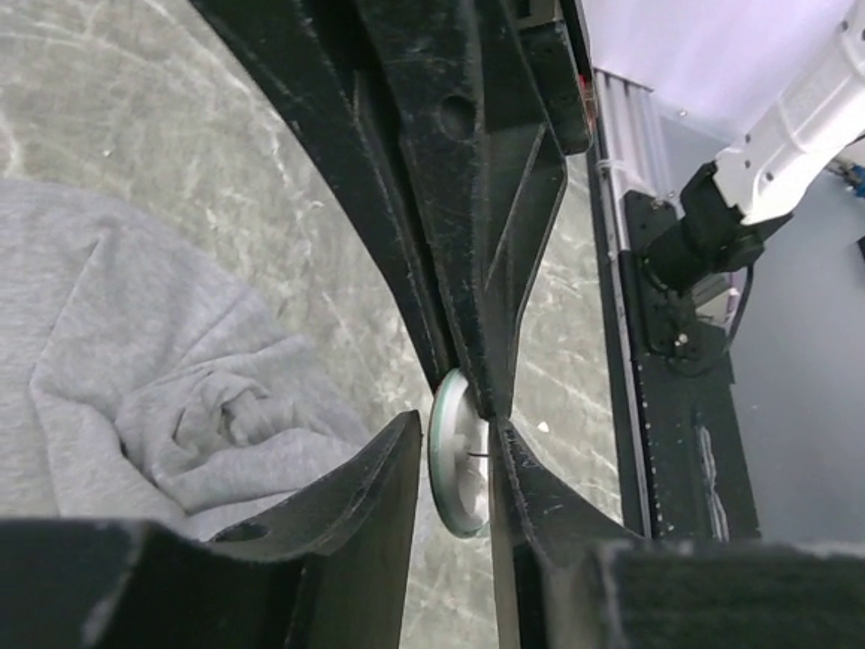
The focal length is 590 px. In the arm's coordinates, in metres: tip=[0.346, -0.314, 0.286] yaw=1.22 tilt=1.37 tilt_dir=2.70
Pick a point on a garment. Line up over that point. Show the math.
Garment: pixel (160, 400)
Spot straight below the gripper: (452, 429)
Error right in the picture ≈ -0.102 m
Error up in the picture ≈ 0.080 m
Picture right, in the arm's axes = (cos(yaw), sin(yaw)) = (cos(1.22), sin(1.22)) = (0.344, 0.939)
Picture up, in the arm's axes = (-sin(yaw), cos(yaw)) = (-0.939, 0.344)
Move = error right × picture right + error up × picture up = -0.102 × (0.344, 0.939) + 0.080 × (-0.939, 0.344) = (-0.110, -0.068) m
Target = tip + move = (0.346, -0.314) + (-0.110, -0.068) = (0.236, -0.382) m
Distance to move = √((-0.110)² + (-0.068)²) = 0.129 m
Already lined up (within 0.02 m)? 0.129 ≥ 0.02, so no
